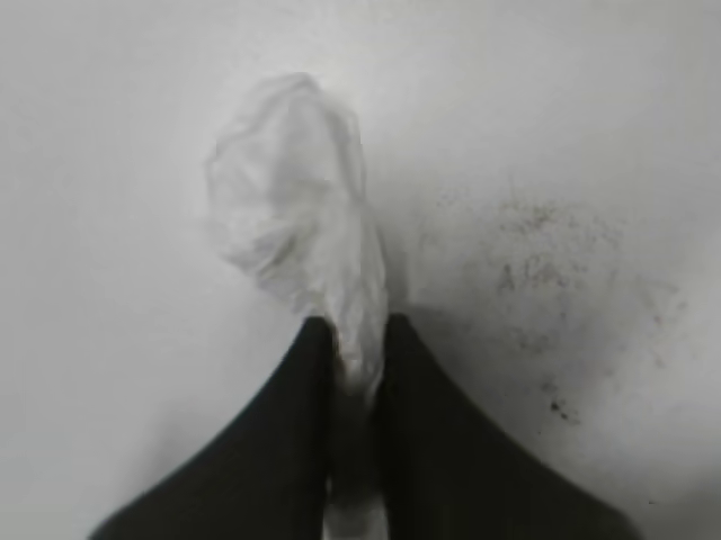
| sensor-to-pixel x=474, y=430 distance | 77 mm |
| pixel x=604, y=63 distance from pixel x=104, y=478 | 143 mm |
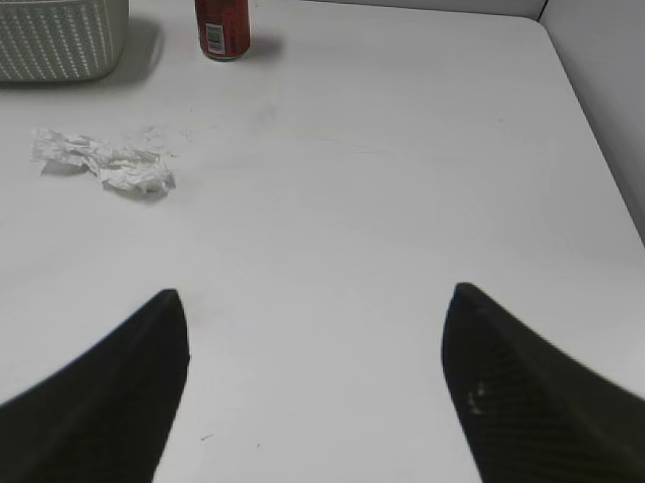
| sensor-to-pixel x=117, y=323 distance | 348 mm |
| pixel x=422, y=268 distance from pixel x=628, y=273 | 165 mm |
